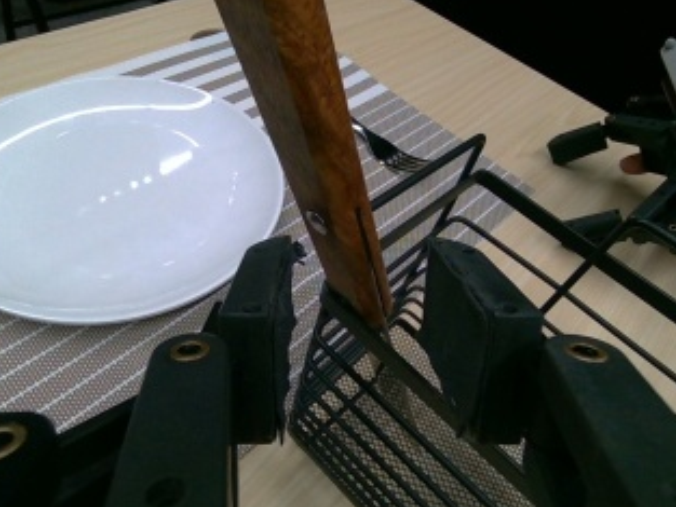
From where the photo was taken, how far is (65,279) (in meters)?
0.244

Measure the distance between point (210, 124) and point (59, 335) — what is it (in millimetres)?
172

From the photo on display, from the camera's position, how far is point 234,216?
288mm

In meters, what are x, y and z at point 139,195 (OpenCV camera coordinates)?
(-0.124, -0.036, 0.288)

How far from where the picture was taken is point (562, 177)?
0.385 metres

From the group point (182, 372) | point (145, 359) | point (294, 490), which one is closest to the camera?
point (182, 372)

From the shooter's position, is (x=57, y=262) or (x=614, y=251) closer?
(x=57, y=262)

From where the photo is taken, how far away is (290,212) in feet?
1.006

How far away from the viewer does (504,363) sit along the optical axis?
7.7 cm

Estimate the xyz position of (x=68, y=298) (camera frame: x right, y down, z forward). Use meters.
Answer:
(-0.138, 0.023, 0.233)

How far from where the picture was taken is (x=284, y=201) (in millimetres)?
312

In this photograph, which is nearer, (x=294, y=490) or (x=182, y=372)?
(x=182, y=372)

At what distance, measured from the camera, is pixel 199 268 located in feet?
0.848

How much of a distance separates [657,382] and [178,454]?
0.310 metres

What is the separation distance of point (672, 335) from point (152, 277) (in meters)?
0.320

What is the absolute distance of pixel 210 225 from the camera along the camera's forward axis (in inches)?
11.14

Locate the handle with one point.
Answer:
[305, 136]
